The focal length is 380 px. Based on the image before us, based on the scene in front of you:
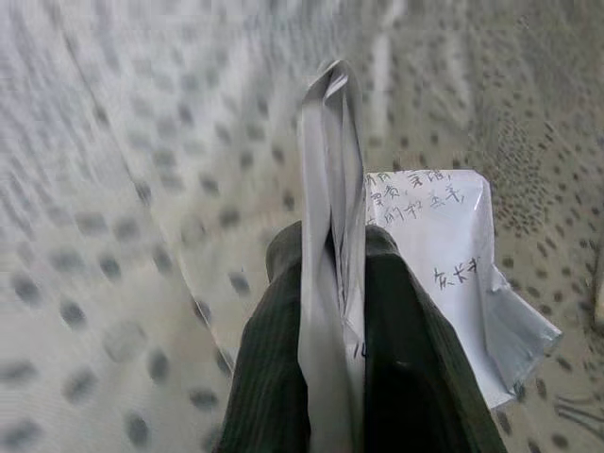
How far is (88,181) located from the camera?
130 millimetres

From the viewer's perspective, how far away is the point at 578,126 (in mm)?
310

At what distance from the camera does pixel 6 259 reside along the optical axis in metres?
0.112

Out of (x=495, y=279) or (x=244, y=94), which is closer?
(x=495, y=279)

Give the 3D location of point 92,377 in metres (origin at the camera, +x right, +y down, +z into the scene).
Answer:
(-0.060, 0.043, 0.107)

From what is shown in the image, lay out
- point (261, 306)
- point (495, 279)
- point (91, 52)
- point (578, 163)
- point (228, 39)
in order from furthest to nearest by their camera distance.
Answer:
point (578, 163) → point (228, 39) → point (91, 52) → point (495, 279) → point (261, 306)

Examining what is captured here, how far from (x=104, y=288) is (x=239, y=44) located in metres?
0.133

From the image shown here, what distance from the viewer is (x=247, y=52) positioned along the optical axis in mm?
188

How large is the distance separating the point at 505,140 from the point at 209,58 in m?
0.195

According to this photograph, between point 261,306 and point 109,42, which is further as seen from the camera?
point 109,42

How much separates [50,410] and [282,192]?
103 mm

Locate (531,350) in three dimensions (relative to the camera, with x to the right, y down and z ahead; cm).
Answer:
(7.0, 3.9, 11.7)

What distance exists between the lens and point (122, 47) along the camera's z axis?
15.9 centimetres

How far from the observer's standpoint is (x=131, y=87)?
0.502ft

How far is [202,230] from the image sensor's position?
0.454ft

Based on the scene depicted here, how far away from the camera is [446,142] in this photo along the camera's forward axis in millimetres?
223

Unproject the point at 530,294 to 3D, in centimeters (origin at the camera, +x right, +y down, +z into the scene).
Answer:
(11.5, 3.6, 19.3)

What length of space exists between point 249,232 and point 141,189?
0.042 m

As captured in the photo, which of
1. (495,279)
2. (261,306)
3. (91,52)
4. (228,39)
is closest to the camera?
(261,306)

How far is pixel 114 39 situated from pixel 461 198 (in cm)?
15.4

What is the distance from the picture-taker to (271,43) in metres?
0.198

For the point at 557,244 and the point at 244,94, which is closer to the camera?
the point at 244,94
